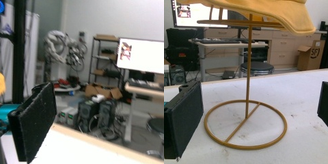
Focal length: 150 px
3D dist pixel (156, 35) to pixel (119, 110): 167 centimetres
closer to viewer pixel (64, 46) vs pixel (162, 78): pixel (162, 78)
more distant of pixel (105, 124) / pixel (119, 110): pixel (119, 110)
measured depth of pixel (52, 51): 291 centimetres
